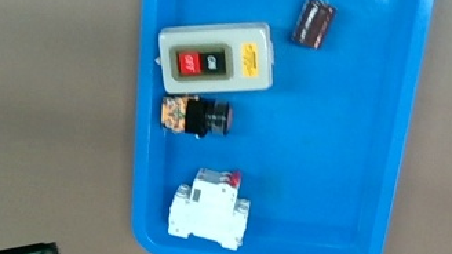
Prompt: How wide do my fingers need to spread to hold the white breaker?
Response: Roughly 7.8 cm

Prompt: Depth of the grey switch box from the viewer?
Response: Roughly 47.7 cm

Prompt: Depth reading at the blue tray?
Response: Roughly 53.1 cm

